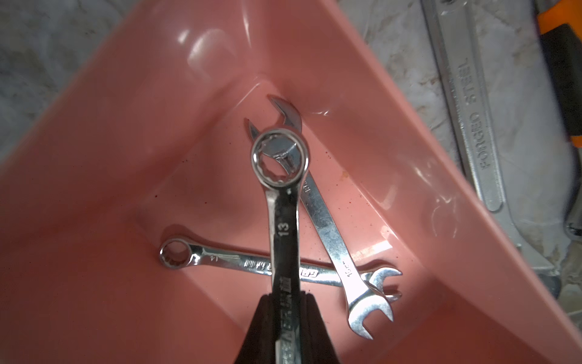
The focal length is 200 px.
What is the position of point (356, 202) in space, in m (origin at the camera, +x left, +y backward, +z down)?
(-0.049, -0.146, 0.009)

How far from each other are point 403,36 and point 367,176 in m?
0.093

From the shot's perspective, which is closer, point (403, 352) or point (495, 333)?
point (495, 333)

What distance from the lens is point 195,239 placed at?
14.4cm

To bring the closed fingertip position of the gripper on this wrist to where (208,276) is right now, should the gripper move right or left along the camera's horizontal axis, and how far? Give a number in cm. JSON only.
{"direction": "left", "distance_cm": 5.8}

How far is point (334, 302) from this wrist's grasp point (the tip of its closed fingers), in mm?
78

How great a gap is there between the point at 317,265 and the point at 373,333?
0.235 ft

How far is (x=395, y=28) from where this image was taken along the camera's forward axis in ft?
0.444

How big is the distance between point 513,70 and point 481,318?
6.30 inches

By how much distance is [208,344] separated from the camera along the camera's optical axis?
135 mm

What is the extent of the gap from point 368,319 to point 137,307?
0.521 ft

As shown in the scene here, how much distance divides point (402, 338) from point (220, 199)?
0.175 meters

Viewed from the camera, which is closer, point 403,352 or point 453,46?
point 453,46

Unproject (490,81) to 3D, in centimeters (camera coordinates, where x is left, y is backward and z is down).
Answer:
(-14.2, -14.3, -7.1)

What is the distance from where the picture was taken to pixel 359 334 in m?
0.158

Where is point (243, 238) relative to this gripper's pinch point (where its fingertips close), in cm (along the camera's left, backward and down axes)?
(3.2, -5.1, -1.7)

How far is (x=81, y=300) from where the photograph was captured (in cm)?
9.8

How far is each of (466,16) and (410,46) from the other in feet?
0.130

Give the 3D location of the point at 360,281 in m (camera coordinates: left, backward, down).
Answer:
(-0.054, -0.152, 0.063)

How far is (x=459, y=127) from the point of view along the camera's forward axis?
0.465ft

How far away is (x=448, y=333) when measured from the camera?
14.5cm

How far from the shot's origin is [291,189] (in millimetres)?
83

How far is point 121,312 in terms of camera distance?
0.355 feet

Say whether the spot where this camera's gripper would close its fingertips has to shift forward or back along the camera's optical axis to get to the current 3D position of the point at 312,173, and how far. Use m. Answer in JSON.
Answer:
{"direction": "forward", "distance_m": 0.047}
